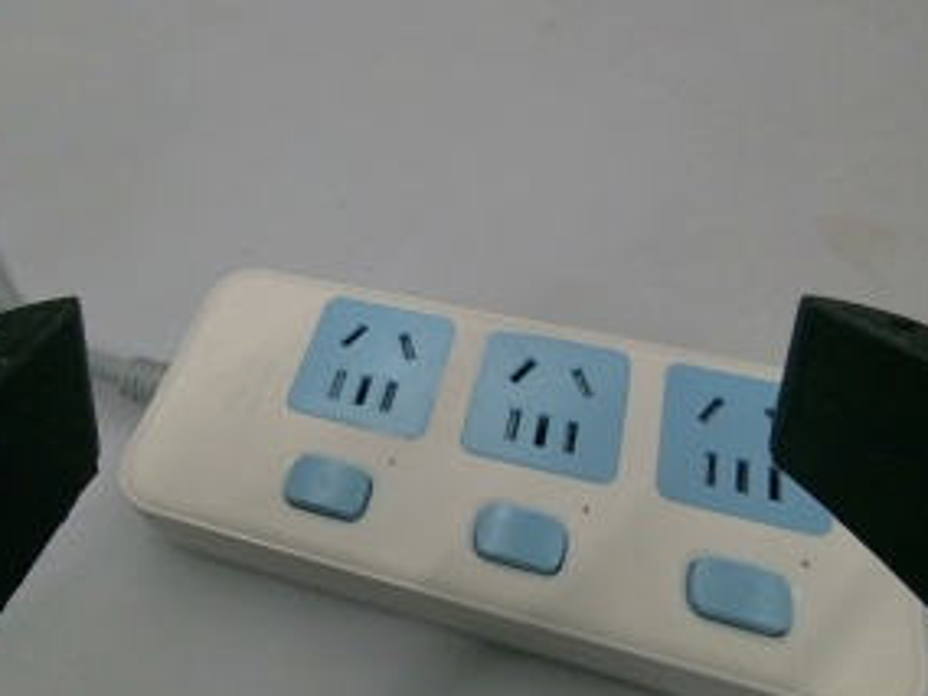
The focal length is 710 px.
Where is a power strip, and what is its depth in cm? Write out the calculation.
Location: (498, 472)
Edge pixels: (511, 642), (573, 331)
Span in pixels = sqrt((573 - 511)**2 + (642 - 331)**2) = 317 px
Real span ~ 7.2 cm
Distance = focal length * real span / span in pixels = 710 * 7.2 / 317 = 16.1 cm
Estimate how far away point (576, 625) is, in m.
0.136
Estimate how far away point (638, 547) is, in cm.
14.3
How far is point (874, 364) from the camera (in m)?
0.080
